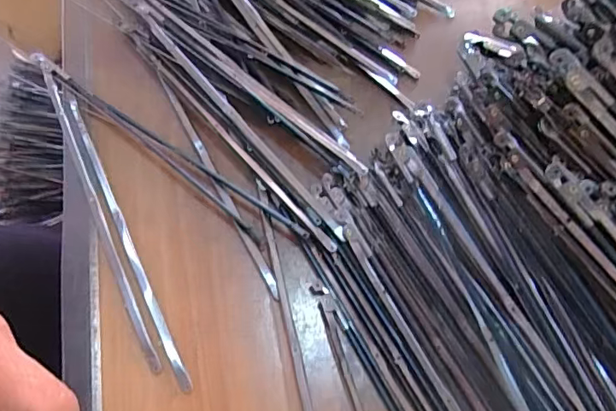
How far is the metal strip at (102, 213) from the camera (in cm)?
25.9
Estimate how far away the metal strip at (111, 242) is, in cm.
25.8
